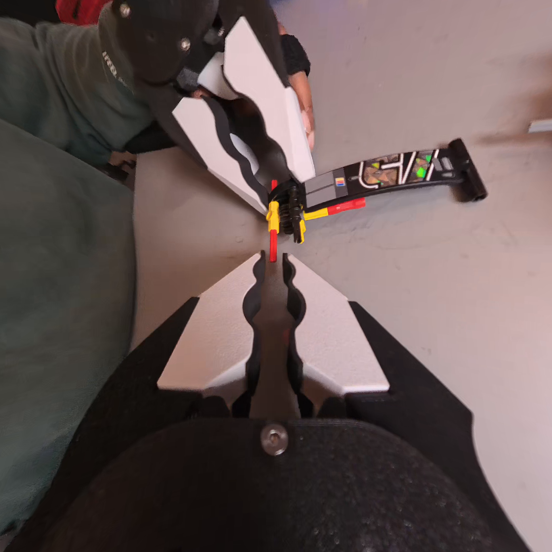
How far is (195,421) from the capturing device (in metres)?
0.052

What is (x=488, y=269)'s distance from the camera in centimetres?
11.6

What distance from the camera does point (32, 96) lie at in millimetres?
256

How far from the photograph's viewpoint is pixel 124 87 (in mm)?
236

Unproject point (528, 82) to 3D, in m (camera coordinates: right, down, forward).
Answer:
(0.140, -0.107, 0.128)

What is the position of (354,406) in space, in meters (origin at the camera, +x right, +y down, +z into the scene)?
(0.020, 0.034, 0.060)

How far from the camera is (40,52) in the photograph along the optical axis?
25.6 cm

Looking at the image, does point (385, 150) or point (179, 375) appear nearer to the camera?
point (179, 375)

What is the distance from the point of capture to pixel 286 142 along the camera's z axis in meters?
0.143

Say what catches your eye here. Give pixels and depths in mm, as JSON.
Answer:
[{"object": "shiny sticker", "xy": [394, 172], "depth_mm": 128}, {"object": "red axle", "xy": [272, 245], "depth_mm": 150}, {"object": "yellow connector", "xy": [273, 218], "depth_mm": 156}]

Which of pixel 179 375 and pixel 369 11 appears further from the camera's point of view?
pixel 369 11

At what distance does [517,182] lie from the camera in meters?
0.119

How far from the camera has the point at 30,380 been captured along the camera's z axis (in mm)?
163

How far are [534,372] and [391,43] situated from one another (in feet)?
0.763

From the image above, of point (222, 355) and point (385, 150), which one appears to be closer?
point (222, 355)

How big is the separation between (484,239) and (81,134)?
44.2 cm

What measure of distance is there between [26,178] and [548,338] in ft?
1.258

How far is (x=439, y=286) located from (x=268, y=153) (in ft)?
0.560
